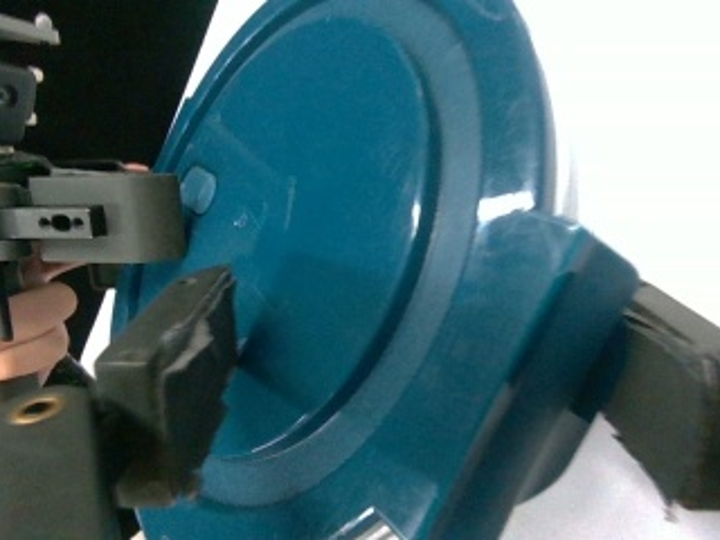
**Question:** closer to camera: the lid at (338,169) or the spot at (230,221)?
**Answer:** lid at (338,169)

**Question:** The spot at (43,439) to the spot at (181,433), how far in cm?
**Answer:** 1.6

**Question:** How far apart, point to point, are the spot at (104,199) and the spot at (136,489) in cm?
**Answer:** 8.7

